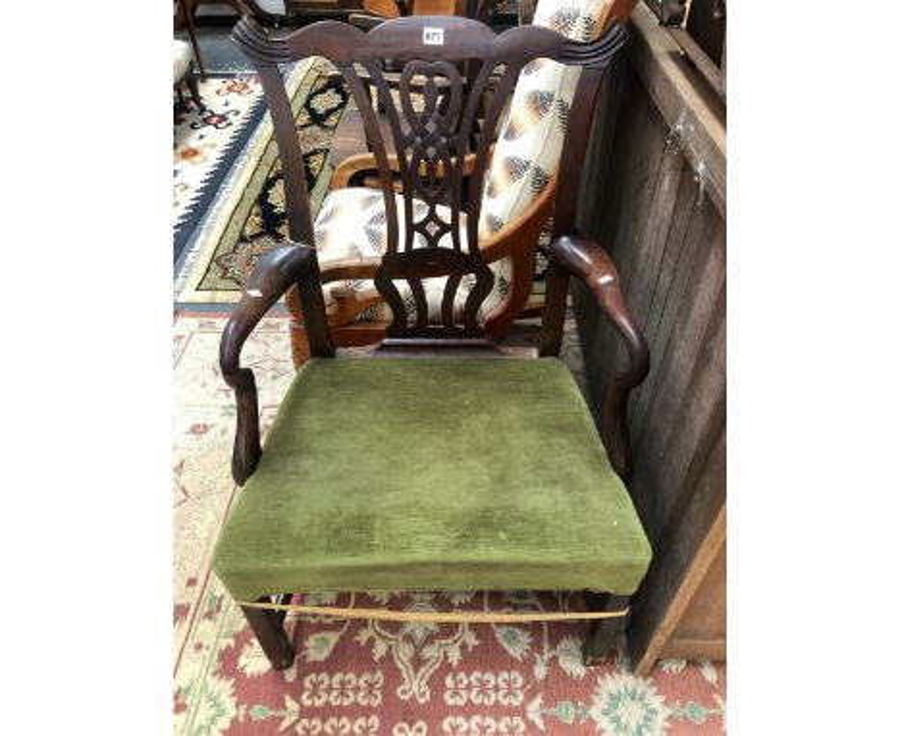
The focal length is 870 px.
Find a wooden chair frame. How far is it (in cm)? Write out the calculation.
Pixel: (428, 259)
Opposite edges: (290, 663), (434, 22)
Size in the image = √((434 - 290)² + (663 - 22)²) = 657 px
True size ≈ 94.7 cm
Distance from the camera = focal length × true size / size in the image = 870 × 94.7 / 657 = 125.4 cm
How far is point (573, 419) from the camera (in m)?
1.275
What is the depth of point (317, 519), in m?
1.137
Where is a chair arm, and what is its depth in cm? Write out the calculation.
Pixel: (615, 315)
Opposite edges: (567, 236), (631, 476)
Size in the image = √((631 - 567)² + (476 - 236)²) = 248 px
True size ≈ 35.3 cm
Distance from the camera = focal length × true size / size in the image = 870 × 35.3 / 248 = 123.8 cm
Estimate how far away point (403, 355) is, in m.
1.408
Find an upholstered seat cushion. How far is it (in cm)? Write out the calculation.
Pixel: (430, 482)
Opposite edges: (241, 490), (619, 482)
Size in the image = √((619 - 241)² + (490 - 482)²) = 378 px
True size ≈ 50.9 cm
Distance from the camera = focal length × true size / size in the image = 870 × 50.9 / 378 = 117.2 cm
